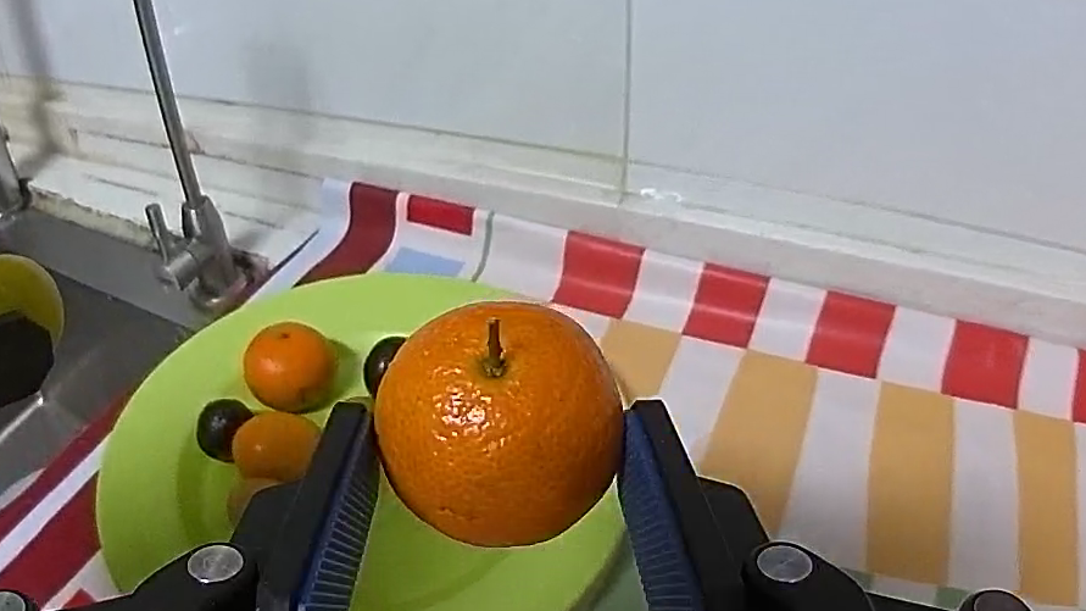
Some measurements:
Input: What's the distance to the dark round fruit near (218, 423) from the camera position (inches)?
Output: 11 inches
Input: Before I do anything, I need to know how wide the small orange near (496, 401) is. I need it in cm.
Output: 4 centimetres
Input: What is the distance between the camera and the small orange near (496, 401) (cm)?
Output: 11 centimetres
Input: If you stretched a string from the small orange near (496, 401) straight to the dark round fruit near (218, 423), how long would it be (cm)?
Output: 22 centimetres
